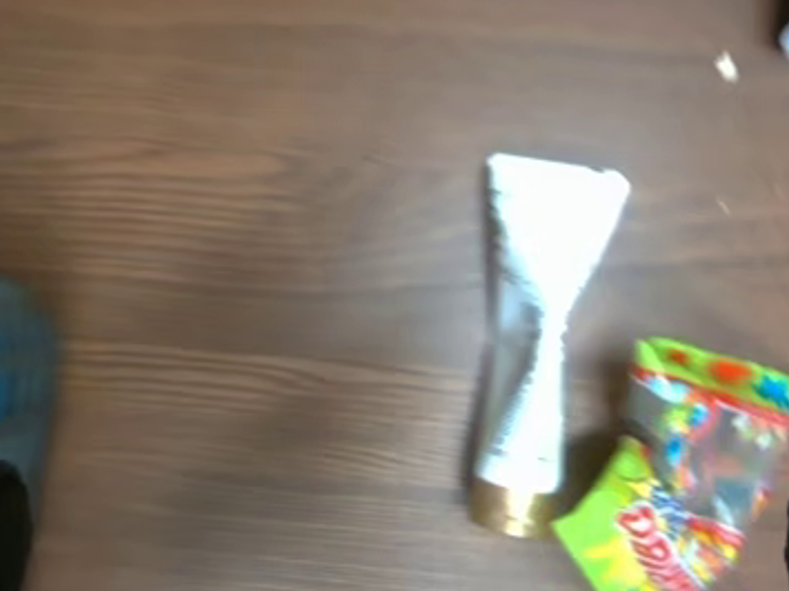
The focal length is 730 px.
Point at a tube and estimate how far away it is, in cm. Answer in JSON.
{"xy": [556, 201], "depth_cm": 43.6}
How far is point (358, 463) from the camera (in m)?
0.44
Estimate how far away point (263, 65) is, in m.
0.46
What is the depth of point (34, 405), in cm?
42.7
